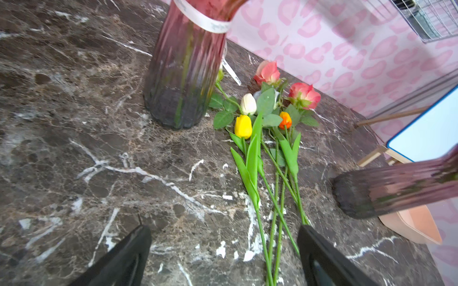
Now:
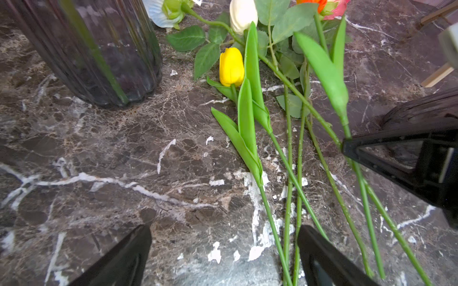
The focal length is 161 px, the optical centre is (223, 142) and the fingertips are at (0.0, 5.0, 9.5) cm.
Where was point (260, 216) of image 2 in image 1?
[254, 229]
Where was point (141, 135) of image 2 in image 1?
[181, 150]
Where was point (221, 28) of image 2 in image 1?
[233, 105]
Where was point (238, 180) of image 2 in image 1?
[241, 199]
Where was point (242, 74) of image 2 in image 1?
[250, 133]
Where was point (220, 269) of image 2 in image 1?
[224, 263]
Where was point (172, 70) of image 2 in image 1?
[206, 113]
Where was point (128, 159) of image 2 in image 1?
[170, 165]
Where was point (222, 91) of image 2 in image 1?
[234, 139]
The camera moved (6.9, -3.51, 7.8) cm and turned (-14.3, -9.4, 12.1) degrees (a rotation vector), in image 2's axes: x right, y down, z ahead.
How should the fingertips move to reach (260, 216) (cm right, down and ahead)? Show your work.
Same point in image 1: (254, 229)
Lens distortion: small
Corrected for the turn = (254, 229) rotated by (14.3, 9.4, -12.1) degrees = (291, 175)
Disparity in y = 175 - 216 = -41 px
Pixels from centre = 175 - 142 = 33 px
Depth = (focal length * move down - pixels from centre * move ahead) / disparity = (161 * (-3.51) - 33 * 7.8) / (-41) = (-565.11 - 257.4) / (-41) = -822.51 / (-41) = 20.1 cm
Right of the camera: about 4.6 cm
Down from the camera: about 8.7 cm
From the fingertips = (right, down, depth) - fingertips = (4.6, 8.7, 20.1) - (0.0, 5.0, 9.5) = (4.6, 3.7, 10.6) cm
Would closing now pinch that exact spot? no
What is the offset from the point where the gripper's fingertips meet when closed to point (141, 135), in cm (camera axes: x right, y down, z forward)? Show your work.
Same point in image 1: (181, 150)
Lens distortion: small
Corrected for the turn = (181, 150) rotated by (14.3, 9.4, -12.1) degrees = (206, 116)
Disparity in x = 206 - 141 = 65 px
Pixels from centre = 206 - 223 = -17 px
Depth = (focal length * move right - pixels from centre * move ahead) / disparity = (161 * 6.9 - (-17) * 7.8) / 65 = (1110.9 - (-132.6)) / 65 = 1243.5 / 65 = 19.1 cm
Right of the camera = (x - centre x) * depth / focal length = (141 - 223) * 19.1 / 161 = -9.7 cm
Down from the camera = (y - centre y) * depth / focal length = (135 - 142) * 19.1 / 161 = -0.8 cm
From the fingertips = (right, down, depth) - fingertips = (-9.7, -0.8, 19.1) - (0.0, 5.0, 9.5) = (-9.7, -5.8, 9.6) cm
Would closing now pinch that exact spot? no
